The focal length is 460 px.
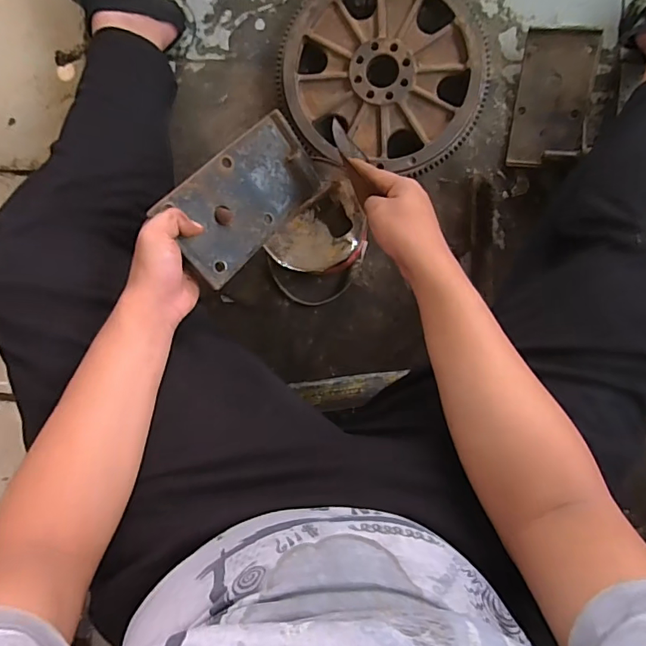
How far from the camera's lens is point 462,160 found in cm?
73.8

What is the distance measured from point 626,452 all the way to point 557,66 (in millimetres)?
558

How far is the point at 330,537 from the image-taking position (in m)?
0.356

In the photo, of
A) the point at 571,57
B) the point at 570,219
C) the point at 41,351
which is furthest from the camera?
the point at 571,57

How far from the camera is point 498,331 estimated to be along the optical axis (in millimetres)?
431

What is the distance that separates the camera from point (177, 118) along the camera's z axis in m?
0.758

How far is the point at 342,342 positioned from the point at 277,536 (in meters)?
0.454

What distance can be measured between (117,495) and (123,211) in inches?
12.27

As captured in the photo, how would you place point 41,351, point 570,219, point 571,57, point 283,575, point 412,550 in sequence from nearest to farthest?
1. point 283,575
2. point 412,550
3. point 41,351
4. point 570,219
5. point 571,57

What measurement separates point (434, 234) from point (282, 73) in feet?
1.393

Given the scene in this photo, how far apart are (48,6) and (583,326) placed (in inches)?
36.70

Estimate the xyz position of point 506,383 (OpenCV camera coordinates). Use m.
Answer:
(0.163, 0.054, 0.407)

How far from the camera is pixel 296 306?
784 millimetres

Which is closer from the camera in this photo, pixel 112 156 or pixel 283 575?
pixel 283 575

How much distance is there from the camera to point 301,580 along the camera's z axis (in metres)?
0.321

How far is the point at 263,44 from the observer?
75.0cm

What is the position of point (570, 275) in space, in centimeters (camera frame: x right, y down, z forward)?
(29.4, -5.7, 54.6)

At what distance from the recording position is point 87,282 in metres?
0.516

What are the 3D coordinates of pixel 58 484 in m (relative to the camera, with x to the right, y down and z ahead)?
(-0.219, 0.135, 0.391)

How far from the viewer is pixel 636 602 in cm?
28.0

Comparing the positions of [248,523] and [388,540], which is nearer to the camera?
[388,540]

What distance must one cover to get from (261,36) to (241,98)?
0.331 ft

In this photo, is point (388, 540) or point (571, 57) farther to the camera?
point (571, 57)
